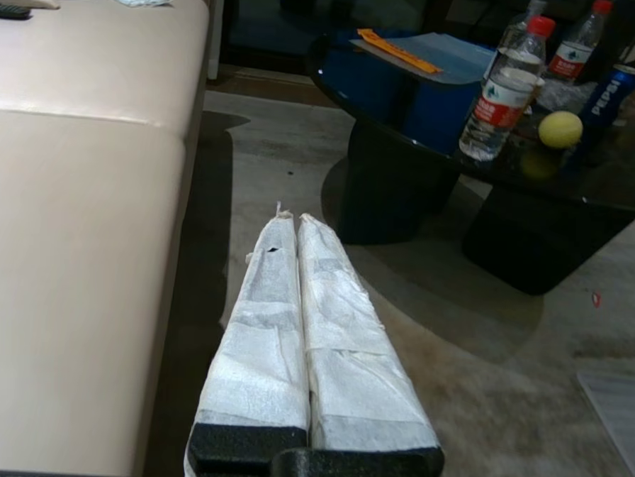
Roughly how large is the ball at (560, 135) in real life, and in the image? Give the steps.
Actual size ≈ 6.8 cm
Endpoints: (560, 111), (560, 149)
Apparent size = 149 - 111 = 38 px
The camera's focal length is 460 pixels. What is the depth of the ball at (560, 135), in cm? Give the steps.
Depth = focal length × actual size / apparent size = 460 × 6.8 / 38 = 82.3 cm
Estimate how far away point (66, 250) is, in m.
0.449
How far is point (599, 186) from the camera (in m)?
0.756
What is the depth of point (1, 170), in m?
0.536
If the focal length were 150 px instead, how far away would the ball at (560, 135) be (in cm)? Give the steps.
Depth = focal length × actual size / apparent size = 150 × 6.8 / 38 = 26.8 cm
